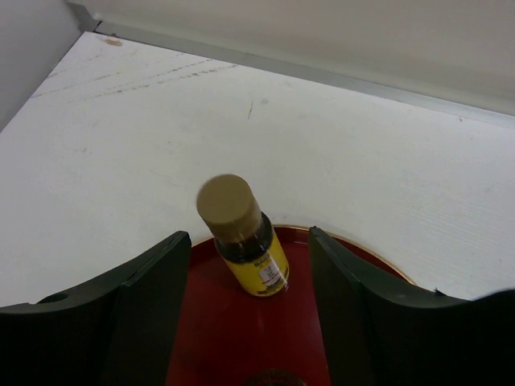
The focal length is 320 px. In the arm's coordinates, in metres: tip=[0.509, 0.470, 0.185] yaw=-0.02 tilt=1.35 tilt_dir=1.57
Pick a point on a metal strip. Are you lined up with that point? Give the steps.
Metal strip: pixel (322, 74)
Where the gripper would land if it went straight down: (258, 264)
Offset right in the image ≈ 0.070 m
Offset up in the image ≈ 0.253 m
Image right, in the arm's axes = (cos(yaw), sin(yaw)) = (cos(-0.02), sin(-0.02)) = (1.000, -0.020)
Image up, in the arm's axes = (-sin(yaw), cos(yaw)) = (0.020, 1.000)
Move = offset right × image right + offset up × image up = 0.070 × (1.000, -0.020) + 0.253 × (0.020, 1.000) = (0.075, 0.252) m
Goal = tip + move = (0.509, 0.470) + (0.075, 0.252) = (0.584, 0.722) m
Distance to move = √(0.075² + 0.252²) = 0.263 m
Lined up (within 0.02 m)? 0.263 ≥ 0.02, so no
